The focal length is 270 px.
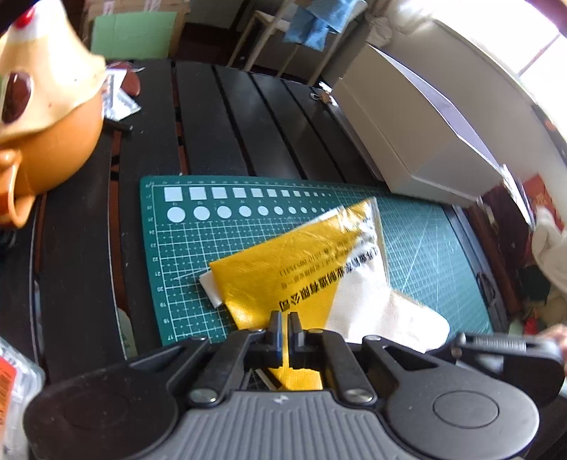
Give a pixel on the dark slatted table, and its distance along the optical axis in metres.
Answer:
[220,117], 0.240 metres

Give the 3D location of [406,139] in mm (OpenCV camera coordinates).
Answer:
(145, -137, 260)

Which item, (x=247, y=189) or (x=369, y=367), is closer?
(x=369, y=367)

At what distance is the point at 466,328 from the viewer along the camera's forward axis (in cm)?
27.2

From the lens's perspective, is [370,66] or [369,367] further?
[370,66]

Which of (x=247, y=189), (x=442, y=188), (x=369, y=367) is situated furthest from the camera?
(x=442, y=188)

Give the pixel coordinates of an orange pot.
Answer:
(46, 149)

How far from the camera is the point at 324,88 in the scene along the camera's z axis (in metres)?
0.361

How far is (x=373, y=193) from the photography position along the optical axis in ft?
0.965

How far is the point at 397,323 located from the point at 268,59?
5.175 ft

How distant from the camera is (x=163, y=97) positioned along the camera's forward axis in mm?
218

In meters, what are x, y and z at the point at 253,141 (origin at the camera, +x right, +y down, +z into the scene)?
(-0.029, -0.116, 0.244)

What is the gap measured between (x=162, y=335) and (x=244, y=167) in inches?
6.10

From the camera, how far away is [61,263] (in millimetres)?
119

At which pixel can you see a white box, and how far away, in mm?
[418, 134], 245 mm

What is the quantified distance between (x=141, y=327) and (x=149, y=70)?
29.8 cm

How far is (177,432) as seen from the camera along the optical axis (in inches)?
1.75

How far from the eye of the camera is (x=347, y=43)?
1.195 meters

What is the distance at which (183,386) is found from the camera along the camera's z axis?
0.217ft

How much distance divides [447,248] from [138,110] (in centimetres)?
41.9

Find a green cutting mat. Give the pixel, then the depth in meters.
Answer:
(177, 247), 0.159 meters
